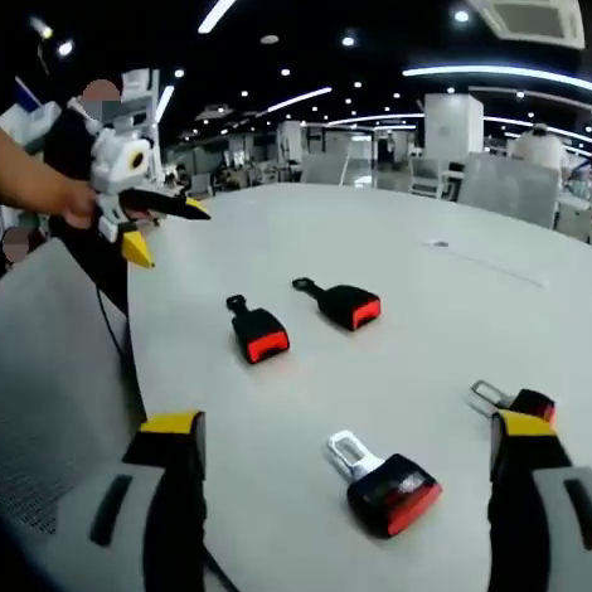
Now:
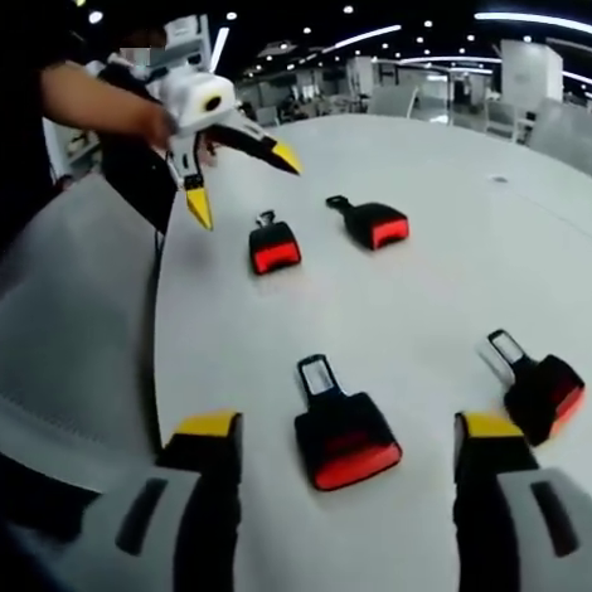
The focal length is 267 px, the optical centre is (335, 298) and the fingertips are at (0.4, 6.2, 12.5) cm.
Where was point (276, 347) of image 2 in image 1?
[294, 432]
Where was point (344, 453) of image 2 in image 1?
[399, 502]
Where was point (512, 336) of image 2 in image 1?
[490, 384]
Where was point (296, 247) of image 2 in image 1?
[285, 334]
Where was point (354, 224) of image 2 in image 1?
[327, 306]
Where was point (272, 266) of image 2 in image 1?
[264, 355]
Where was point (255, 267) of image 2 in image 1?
[247, 357]
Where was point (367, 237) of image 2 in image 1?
[346, 319]
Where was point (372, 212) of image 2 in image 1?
[345, 295]
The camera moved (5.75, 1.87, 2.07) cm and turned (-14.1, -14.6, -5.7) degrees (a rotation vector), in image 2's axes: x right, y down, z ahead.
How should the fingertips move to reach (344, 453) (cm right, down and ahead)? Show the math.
Same point in image 1: (399, 502)
Lens distortion: too large to triangulate
Estimated depth ≈ 11.6 cm
Right of the camera ≈ 0.4 cm
Down from the camera ≈ 7.7 cm
From the fingertips = (right, down, depth) - fingertips = (0.4, 7.7, 11.6) - (0.4, 6.2, 12.5) = (0.0, 1.5, -0.9) cm
Between the fingers? maybe
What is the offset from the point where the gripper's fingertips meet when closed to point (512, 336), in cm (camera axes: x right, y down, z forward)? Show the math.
Same point in image 1: (490, 384)
Lens distortion: large, but it has little effect on this depth
With the camera's turn undone = (490, 384) rotated by (14.1, 14.6, 5.7) degrees = (577, 346)
Disparity in x = 577 - 512 = 65 px
Pixels from centre = 577 - 335 = 242 px
Depth = (focal length × move right - pixels from centre × move ahead) / disparity = (267 × 5.75 - 242 × 2.07) / 65 = (1535.25 - 500.94) / 65 = 1034.31 / 65 = 15.9 cm
Right of the camera ≈ 12.6 cm
Down from the camera ≈ 2.7 cm
From the fingertips = (right, down, depth) - fingertips = (12.6, 2.7, 15.9) - (0.4, 6.2, 12.5) = (12.2, -3.5, 3.4) cm
Between the fingers? no
